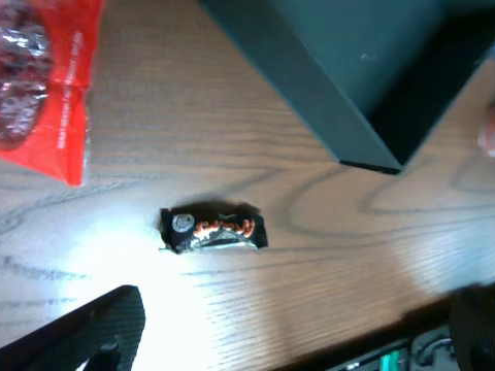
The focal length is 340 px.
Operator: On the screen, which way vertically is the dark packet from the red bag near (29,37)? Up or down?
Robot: down
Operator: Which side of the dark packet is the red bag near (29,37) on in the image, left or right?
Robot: left
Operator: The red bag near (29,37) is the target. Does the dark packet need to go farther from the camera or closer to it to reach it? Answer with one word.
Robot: closer
